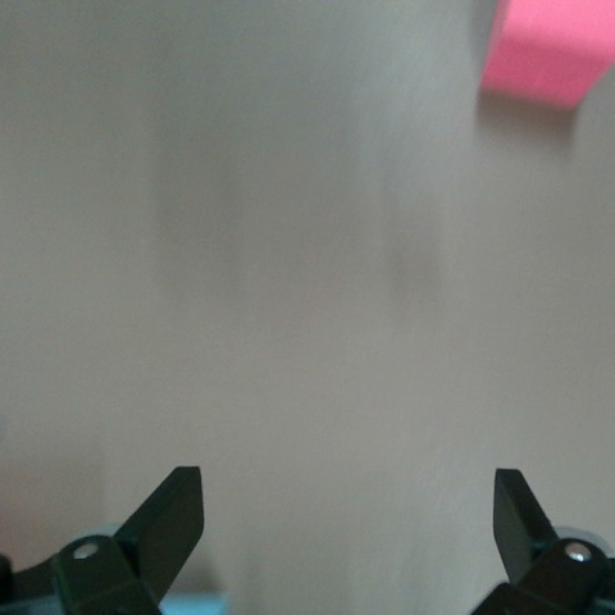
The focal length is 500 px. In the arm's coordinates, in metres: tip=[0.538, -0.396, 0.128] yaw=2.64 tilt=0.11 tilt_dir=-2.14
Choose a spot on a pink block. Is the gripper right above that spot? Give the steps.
Pink block: pixel (552, 48)
Going straight down, the gripper lands at: (361, 421)
Offset right in the image ≈ 0.101 m
Offset up in the image ≈ 0.197 m
Image right, in the arm's axes = (cos(yaw), sin(yaw)) = (cos(2.64), sin(2.64)) = (-0.877, 0.481)
Image up, in the arm's axes = (-sin(yaw), cos(yaw)) = (-0.481, -0.877)
Move = offset right * image right + offset up * image up = 0.101 * (-0.877, 0.481) + 0.197 * (-0.481, -0.877) = (-0.183, -0.124) m
New position = tip + move = (0.538, -0.396) + (-0.183, -0.124) = (0.355, -0.520) m
Length of the move = sqrt((-0.183)^2 + (-0.124)^2) = 0.221 m
Lined up (within 0.02 m)? 0.221 >= 0.02, so no
